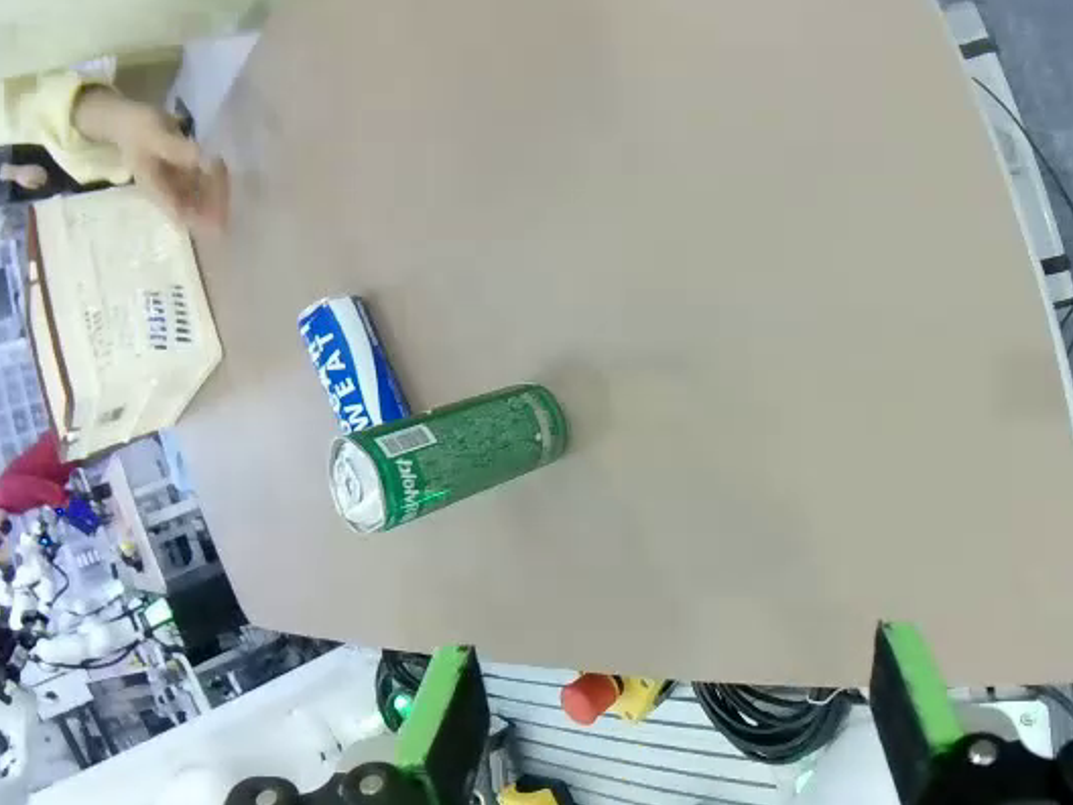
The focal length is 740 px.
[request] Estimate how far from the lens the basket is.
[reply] 65.7 cm
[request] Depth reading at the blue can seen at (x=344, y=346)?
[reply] 48.4 cm
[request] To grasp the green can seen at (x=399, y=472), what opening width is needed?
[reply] 4.6 cm
